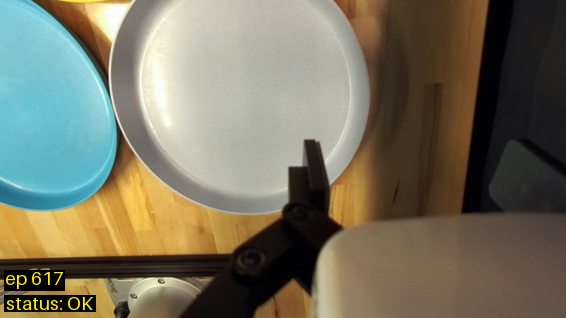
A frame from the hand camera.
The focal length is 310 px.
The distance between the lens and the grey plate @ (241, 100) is 32 centimeters.
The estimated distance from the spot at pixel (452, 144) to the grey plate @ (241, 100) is 22 centimeters.
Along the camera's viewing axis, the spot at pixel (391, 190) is 35 centimeters out.
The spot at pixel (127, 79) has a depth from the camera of 31 centimeters.
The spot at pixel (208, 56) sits 30 centimeters from the camera.
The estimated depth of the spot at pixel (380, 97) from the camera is 31 centimeters.
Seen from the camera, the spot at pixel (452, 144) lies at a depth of 32 centimeters.
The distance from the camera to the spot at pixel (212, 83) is 32 centimeters.
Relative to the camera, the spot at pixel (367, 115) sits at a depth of 29 centimeters.
